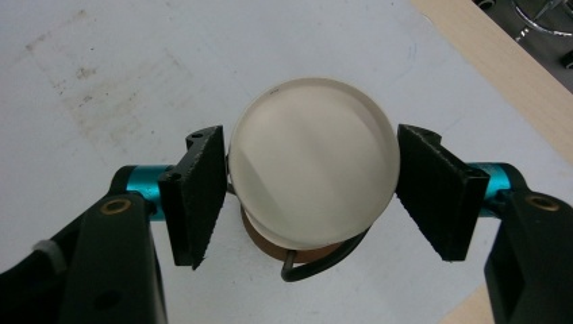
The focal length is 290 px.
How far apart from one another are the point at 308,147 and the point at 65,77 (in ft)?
1.117

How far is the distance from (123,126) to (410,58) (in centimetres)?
30.7

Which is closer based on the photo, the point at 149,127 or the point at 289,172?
the point at 289,172

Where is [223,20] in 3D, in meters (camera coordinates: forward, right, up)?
(0.324, -0.069, 0.156)

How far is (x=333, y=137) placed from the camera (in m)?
0.100

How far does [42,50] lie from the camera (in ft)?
1.063

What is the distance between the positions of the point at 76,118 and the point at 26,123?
5.4cm

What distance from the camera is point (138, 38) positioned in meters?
0.323

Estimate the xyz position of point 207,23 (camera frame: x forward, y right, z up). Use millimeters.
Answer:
(324, -87, 153)

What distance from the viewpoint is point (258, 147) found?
99mm

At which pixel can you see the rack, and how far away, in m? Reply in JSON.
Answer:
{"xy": [318, 265], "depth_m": 0.145}

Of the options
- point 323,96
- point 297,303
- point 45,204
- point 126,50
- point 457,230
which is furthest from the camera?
point 126,50

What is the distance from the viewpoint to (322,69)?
1.010ft

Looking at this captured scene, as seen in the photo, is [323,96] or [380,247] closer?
[323,96]

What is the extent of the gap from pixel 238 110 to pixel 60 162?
0.190 metres

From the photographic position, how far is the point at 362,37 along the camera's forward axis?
314 millimetres

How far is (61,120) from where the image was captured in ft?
1.006

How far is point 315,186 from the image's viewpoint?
0.318ft
